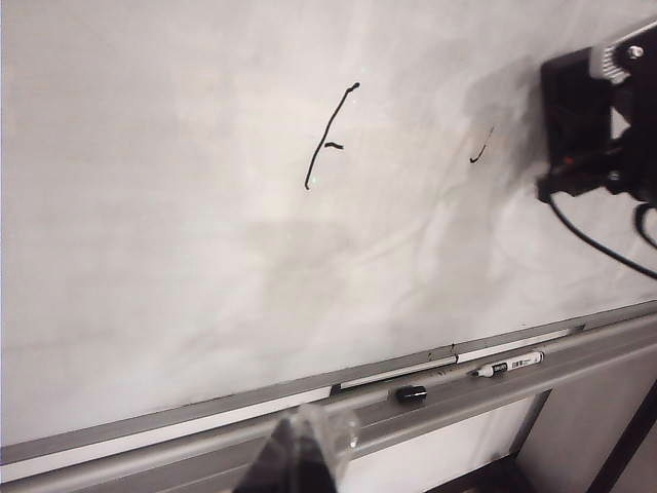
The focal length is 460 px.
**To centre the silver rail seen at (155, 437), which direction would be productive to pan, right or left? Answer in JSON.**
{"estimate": "left"}

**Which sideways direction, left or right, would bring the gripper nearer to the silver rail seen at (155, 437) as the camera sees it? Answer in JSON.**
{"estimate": "left"}

